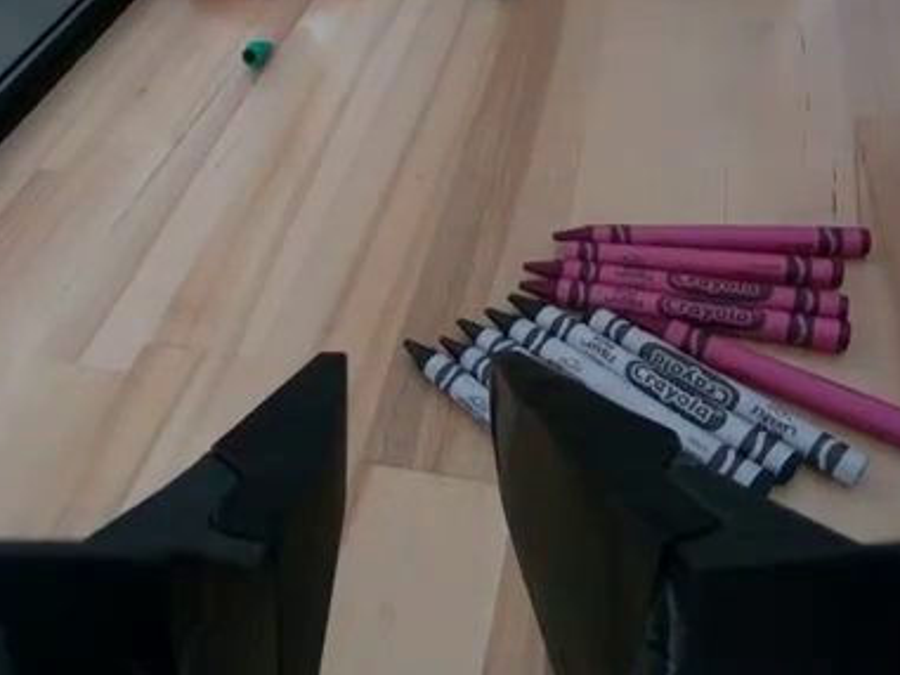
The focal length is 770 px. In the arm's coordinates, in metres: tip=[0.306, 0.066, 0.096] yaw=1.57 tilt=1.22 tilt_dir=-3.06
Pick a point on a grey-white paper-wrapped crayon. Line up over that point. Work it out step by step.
Grey-white paper-wrapped crayon: at (835, 456)
Where the gripper would land: (505, 668)
Offset right in the image: about 0.086 m
Offset up in the image: about 0.038 m
Image right, in the arm's axes = (cos(yaw), sin(yaw)) = (cos(1.57), sin(1.57)) = (0.001, 1.000)
Image up, in the arm's axes = (-sin(yaw), cos(yaw)) = (-1.000, 0.001)
Move = offset right * image right + offset up * image up = 0.086 * (0.001, 1.000) + 0.038 * (-1.000, 0.001) = (-0.038, 0.086) m
Target = tip + move = (0.306, 0.066) + (-0.038, 0.086) = (0.268, 0.152) m
Length of the move = sqrt((-0.038)^2 + 0.086^2) = 0.094 m
Lined up to begin with (within 0.02 m)? 0.094 >= 0.02, so no
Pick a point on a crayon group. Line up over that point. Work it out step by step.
Crayon group: at (672, 286)
Where the gripper would land: (505, 668)
Offset right in the image: about 0.064 m
Offset up in the image: about 0.099 m
Image right, in the arm's axes = (cos(yaw), sin(yaw)) = (cos(1.57), sin(1.57)) = (0.001, 1.000)
Image up, in the arm's axes = (-sin(yaw), cos(yaw)) = (-1.000, 0.001)
Move = offset right * image right + offset up * image up = 0.064 * (0.001, 1.000) + 0.099 * (-1.000, 0.001) = (-0.099, 0.064) m
Target = tip + move = (0.306, 0.066) + (-0.099, 0.064) = (0.207, 0.130) m
Length of the move = sqrt((-0.099)^2 + 0.064^2) = 0.118 m
Lined up to begin with (within 0.02 m)? 0.118 >= 0.02, so no
